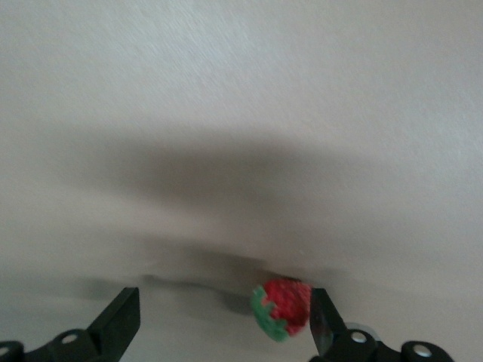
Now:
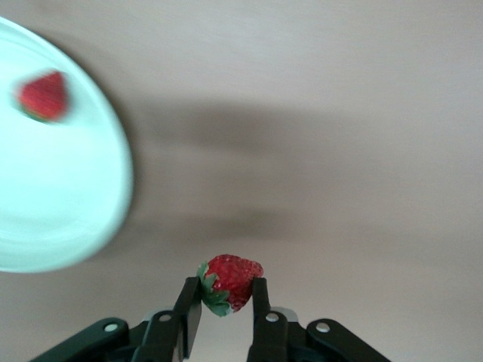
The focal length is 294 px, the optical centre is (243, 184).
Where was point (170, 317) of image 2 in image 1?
on the gripper
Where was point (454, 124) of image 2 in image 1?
[262, 28]
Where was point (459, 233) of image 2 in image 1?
[287, 240]
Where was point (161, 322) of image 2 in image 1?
on the gripper
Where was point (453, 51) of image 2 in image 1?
out of view
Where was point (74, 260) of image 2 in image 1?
out of view
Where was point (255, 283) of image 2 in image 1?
on the gripper
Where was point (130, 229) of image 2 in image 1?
out of view
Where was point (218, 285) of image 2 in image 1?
moved
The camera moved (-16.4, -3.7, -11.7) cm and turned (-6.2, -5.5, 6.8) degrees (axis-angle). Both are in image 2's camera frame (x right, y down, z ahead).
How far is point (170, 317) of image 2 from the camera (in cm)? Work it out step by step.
Same point in image 1: it moves with the camera, so can't triangulate
Estimated depth ≈ 11.7 cm
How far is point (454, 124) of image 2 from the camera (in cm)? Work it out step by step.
Same point in image 1: (262, 28)
Lens distortion: small
Corrected for the turn = (262, 28) rotated by (6.2, 5.5, -6.8) degrees = (271, -20)
Shift in x = 271 - 454 = -183 px
Pixels from centre = 271 - 243 = 28 px
Depth = (focal length · move right - pixels from centre · move ahead) / shift = (294 · (-16.4) - 28 · (-11.7)) / (-183) = (-4821.6 - (-327.6)) / (-183) = -4494 / (-183) = 24.6 cm
